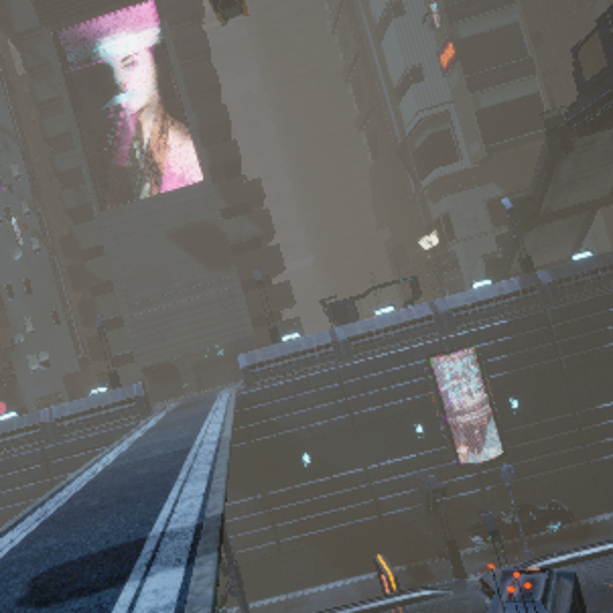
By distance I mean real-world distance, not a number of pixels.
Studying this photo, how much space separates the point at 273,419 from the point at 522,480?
14.4 metres

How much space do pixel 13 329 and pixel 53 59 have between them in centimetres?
2105

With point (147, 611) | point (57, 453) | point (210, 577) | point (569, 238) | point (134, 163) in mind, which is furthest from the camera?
point (134, 163)

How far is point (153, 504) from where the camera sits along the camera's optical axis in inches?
442

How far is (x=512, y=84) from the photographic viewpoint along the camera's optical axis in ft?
191

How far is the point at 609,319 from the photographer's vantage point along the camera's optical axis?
131 feet

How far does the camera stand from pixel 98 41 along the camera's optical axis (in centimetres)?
6502

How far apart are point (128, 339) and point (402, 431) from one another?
70.4ft

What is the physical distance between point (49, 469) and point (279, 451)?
13619mm

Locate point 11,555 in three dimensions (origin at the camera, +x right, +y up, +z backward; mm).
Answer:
(-4921, -4156, -9874)

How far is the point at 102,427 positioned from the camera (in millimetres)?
37114

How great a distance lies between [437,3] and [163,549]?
2254 inches

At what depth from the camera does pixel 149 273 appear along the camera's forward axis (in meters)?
48.2

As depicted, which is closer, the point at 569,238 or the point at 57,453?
the point at 57,453

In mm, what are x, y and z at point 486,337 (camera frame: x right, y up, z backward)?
(9715, -1971, -39093)

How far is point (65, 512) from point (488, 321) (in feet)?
102

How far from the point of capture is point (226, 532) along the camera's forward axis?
941 inches

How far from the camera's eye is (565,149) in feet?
122

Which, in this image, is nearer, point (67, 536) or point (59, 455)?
point (67, 536)

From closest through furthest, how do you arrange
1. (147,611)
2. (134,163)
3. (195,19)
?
1. (147,611)
2. (195,19)
3. (134,163)

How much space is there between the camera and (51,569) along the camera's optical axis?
845 cm

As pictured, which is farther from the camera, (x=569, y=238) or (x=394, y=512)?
(x=569, y=238)

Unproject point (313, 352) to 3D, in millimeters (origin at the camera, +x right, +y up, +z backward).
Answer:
(122, -2810, -38645)
